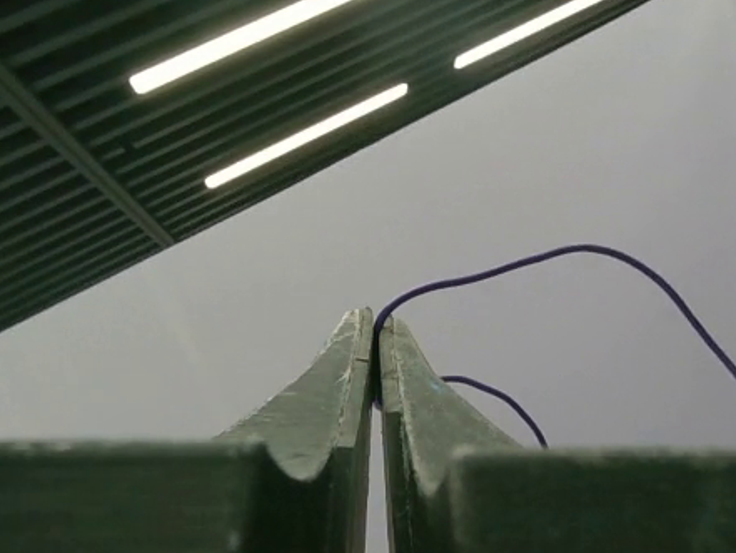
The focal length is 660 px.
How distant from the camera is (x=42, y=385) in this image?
0.721 meters

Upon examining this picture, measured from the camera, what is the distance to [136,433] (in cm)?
71.2

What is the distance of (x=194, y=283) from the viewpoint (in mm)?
751

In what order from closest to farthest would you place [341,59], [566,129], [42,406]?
[42,406]
[566,129]
[341,59]

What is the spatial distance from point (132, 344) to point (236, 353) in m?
0.115

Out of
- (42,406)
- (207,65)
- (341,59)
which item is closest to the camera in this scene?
(42,406)

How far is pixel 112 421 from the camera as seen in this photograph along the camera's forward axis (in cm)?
71.4

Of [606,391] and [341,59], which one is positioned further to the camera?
[341,59]

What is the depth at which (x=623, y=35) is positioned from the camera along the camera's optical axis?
827 millimetres

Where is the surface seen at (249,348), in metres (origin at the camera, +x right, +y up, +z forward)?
(-0.131, -0.079, 0.737)

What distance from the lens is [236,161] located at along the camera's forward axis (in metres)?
3.178

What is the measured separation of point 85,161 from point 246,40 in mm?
766

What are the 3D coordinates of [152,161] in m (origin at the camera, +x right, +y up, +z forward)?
(-0.914, 0.490, 2.782)

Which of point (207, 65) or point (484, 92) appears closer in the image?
point (484, 92)

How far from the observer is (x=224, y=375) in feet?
2.395

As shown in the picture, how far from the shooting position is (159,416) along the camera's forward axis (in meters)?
0.718

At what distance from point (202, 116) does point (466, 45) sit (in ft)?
4.755

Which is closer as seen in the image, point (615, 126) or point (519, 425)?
point (519, 425)

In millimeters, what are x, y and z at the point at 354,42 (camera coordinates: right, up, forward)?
(-57, 1011, 2792)

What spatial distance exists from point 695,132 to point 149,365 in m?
0.712

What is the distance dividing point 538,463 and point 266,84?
9.276 feet

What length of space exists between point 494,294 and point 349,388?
676mm

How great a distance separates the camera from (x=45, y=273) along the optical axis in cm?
314.6
